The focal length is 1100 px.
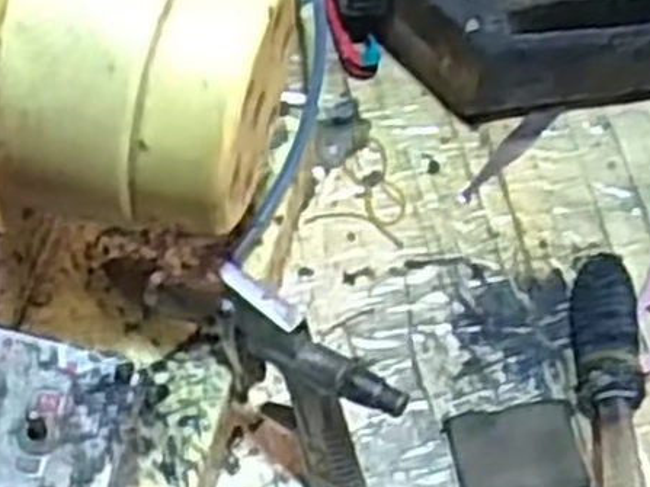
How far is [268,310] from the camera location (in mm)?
393

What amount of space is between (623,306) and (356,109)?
0.537 ft

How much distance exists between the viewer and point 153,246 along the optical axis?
455mm

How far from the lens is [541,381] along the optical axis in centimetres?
49.4

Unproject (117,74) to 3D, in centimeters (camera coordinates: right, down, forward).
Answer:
(-6.1, -4.9, 32.2)

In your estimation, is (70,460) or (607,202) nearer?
(70,460)

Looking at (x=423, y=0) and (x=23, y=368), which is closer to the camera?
(x=23, y=368)

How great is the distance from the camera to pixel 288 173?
0.472 metres

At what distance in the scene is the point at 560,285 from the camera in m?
0.522

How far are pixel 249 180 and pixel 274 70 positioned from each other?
0.128 feet

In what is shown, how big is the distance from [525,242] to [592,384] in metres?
0.085

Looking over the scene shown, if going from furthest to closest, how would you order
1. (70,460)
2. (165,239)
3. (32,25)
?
(165,239) > (70,460) > (32,25)

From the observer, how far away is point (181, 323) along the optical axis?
43.6 cm

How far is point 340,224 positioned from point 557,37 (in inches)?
5.49

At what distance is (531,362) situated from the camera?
0.500m

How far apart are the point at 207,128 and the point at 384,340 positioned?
0.201 metres

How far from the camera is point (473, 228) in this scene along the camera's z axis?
0.533 metres

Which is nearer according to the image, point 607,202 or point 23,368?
point 23,368

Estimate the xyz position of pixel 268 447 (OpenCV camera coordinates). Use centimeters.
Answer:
(-2.4, 8.7, 47.3)

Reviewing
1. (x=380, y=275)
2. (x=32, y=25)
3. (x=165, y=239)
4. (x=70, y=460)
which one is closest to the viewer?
(x=32, y=25)

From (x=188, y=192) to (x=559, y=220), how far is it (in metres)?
0.253

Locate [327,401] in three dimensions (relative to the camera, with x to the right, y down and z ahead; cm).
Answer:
(0.1, 5.9, 41.0)

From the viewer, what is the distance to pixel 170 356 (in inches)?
17.00
